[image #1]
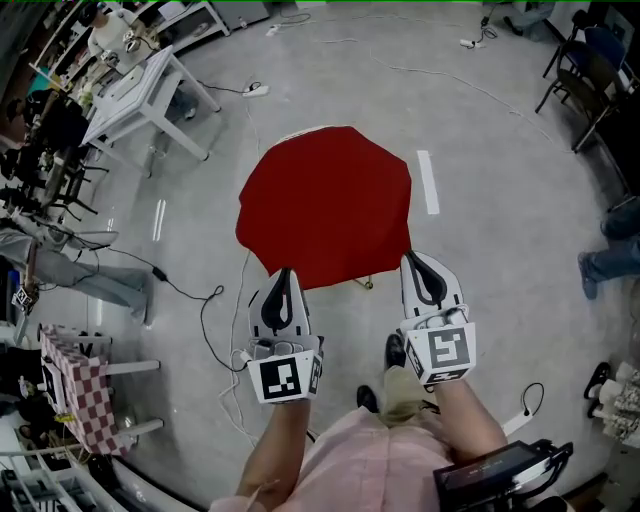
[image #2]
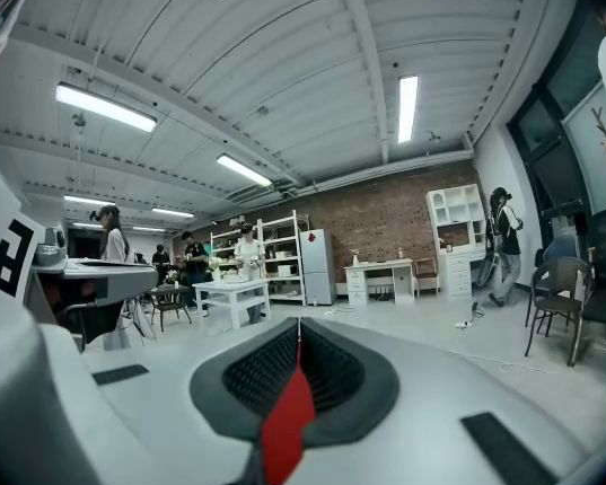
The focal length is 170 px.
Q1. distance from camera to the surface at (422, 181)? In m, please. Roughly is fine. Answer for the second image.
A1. 3.1

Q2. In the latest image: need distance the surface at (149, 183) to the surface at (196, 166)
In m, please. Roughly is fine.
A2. 1.4

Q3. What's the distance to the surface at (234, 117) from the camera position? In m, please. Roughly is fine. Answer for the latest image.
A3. 1.9

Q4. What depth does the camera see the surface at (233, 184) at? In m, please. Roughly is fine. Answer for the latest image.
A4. 3.9

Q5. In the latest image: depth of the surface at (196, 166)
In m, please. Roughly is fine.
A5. 2.8

